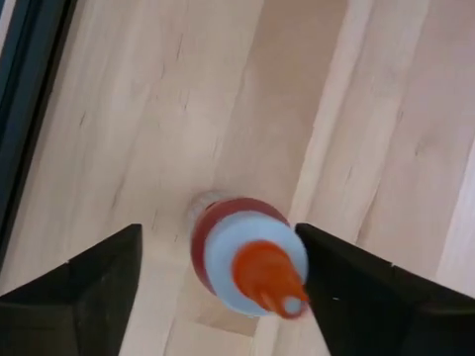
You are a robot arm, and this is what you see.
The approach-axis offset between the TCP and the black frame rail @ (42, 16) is 3.5 in.
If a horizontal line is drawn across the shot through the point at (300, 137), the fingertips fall below it.
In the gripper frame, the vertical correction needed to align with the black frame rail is 3.1 in up.
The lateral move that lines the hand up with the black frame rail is 3.5 in left.
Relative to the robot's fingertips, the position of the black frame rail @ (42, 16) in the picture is higher.
